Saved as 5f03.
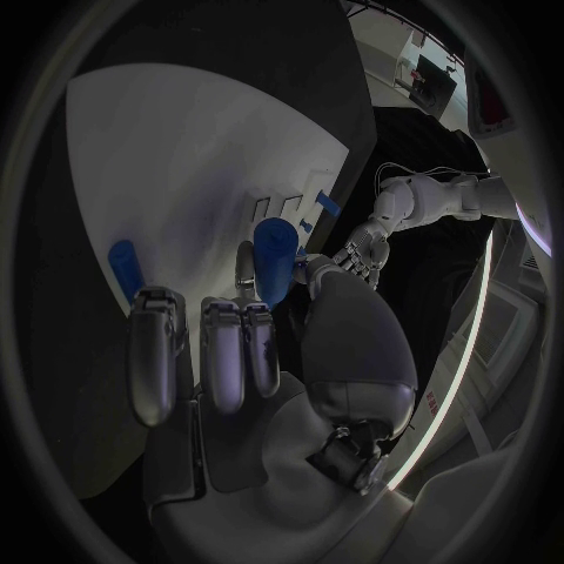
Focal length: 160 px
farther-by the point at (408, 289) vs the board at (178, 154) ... 0.66 m
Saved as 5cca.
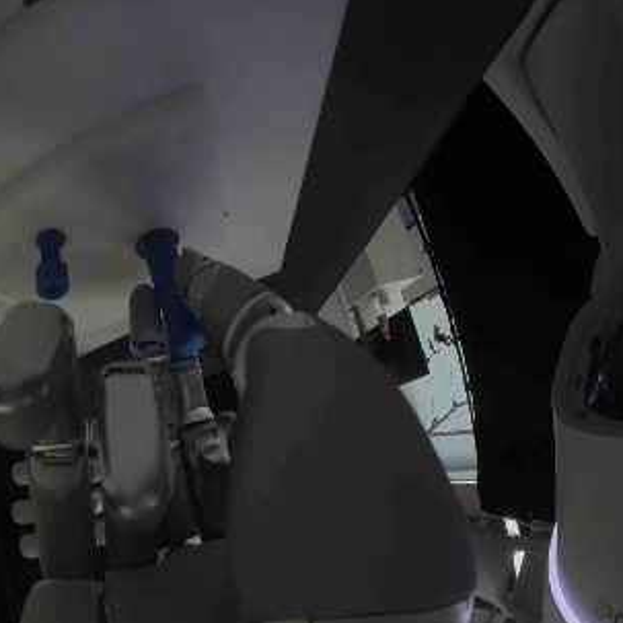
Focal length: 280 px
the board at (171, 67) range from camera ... 0.06 m
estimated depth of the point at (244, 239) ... 0.17 m
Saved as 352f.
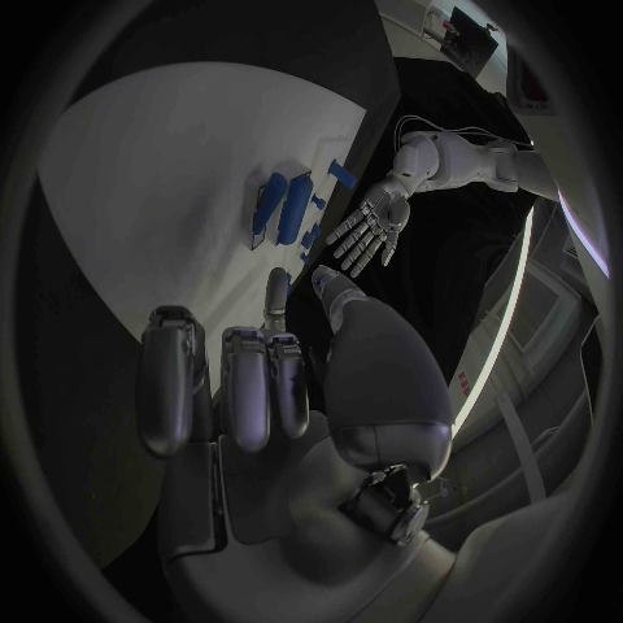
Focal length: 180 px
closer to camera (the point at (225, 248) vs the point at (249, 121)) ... the point at (249, 121)
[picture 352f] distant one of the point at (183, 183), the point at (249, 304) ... the point at (249, 304)
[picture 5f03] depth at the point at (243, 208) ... 0.13 m
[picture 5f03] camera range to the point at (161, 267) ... 0.09 m
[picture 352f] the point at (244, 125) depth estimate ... 0.08 m
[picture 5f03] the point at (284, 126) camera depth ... 0.11 m
